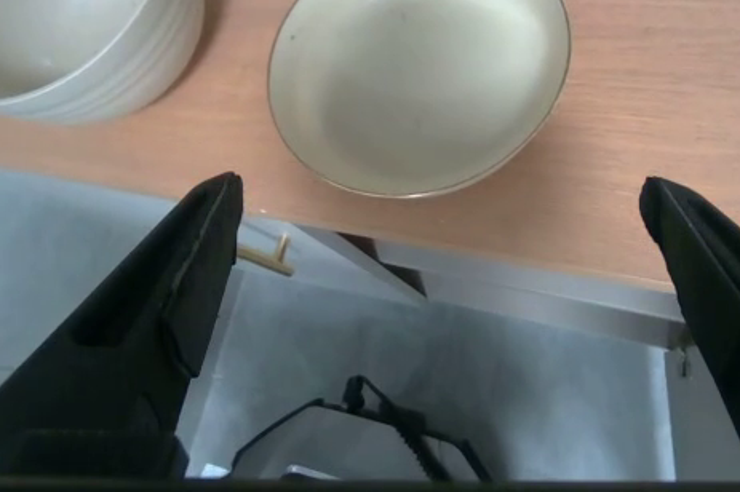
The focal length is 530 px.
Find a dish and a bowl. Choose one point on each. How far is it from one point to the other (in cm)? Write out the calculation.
Dish: pixel (417, 53), depth ≈ 28.2 cm
Bowl: pixel (50, 13), depth ≈ 30.7 cm
Difference in the image plane ≈ 21.8 cm
Depth difference = 30.7 - 28.2 = 2.5 cm
Distance = sqrt(difference in the image plane^2 + depth difference^2) = sqrt(21.8^2 + 2.5^2) = 21.9 cm
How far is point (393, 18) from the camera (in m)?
0.293
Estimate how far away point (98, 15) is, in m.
0.325
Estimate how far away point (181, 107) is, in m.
0.299
